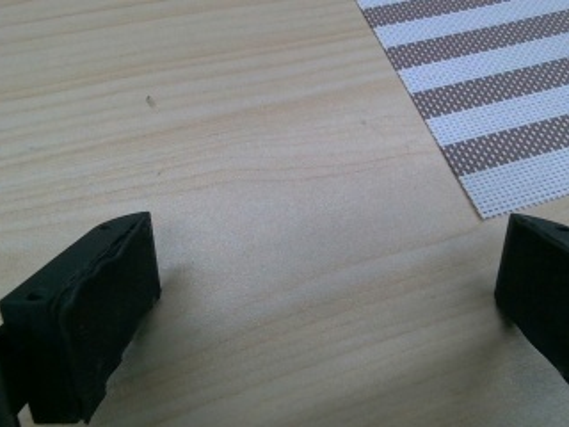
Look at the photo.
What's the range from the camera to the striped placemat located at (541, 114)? Around 0.123 m.
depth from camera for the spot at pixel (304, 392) It's 0.088 m away.
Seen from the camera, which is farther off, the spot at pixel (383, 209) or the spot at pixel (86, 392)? That would be the spot at pixel (383, 209).
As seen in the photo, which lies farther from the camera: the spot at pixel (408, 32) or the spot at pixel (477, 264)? The spot at pixel (408, 32) is the farther one.
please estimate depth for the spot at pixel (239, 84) 0.132 m, roughly.
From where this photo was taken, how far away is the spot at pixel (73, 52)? The camera is 0.141 m from the spot at pixel (73, 52).
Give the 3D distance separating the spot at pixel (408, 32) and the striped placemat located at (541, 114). Around 0.055 m, point to point.
